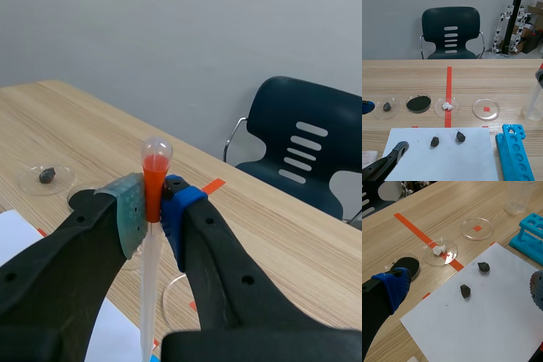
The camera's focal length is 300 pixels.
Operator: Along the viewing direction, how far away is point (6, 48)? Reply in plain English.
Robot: About 105.9cm from the camera.
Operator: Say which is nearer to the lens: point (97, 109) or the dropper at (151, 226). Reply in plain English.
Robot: Should be the dropper at (151, 226).
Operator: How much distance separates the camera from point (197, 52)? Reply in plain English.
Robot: 107.6cm from the camera.
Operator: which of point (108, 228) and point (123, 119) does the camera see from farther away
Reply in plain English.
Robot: The more distant is point (123, 119).
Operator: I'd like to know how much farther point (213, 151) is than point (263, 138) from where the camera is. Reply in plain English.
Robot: 20.2cm farther.
